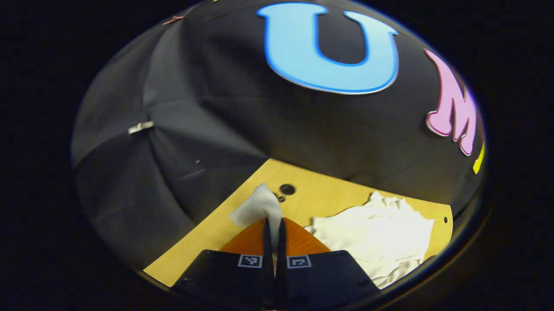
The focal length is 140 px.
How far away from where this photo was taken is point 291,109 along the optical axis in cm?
32.7

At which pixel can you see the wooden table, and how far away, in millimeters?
(320, 194), 423 millimeters

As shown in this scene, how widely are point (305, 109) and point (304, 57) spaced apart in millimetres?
146

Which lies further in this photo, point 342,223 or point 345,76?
point 342,223

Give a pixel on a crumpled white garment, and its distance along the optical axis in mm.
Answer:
(376, 233), 273 mm

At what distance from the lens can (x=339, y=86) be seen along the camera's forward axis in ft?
0.748

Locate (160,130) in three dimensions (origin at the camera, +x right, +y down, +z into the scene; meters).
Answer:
(-0.426, -0.124, 0.365)

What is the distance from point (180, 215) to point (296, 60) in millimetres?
779

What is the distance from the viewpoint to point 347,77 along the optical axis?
20.8 centimetres

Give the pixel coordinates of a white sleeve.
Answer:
(259,207)

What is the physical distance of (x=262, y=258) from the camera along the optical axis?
66mm

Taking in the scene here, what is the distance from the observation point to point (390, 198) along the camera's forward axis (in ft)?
1.159

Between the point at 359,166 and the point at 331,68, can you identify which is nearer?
the point at 331,68

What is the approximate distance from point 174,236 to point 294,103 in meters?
0.823

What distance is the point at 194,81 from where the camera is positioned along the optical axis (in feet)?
1.117

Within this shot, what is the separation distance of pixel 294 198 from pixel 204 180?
39.8cm

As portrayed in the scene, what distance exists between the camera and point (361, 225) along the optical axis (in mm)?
307

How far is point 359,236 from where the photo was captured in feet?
0.912

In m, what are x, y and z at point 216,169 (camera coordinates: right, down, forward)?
(-0.257, 0.049, 0.547)

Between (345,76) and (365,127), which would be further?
(365,127)
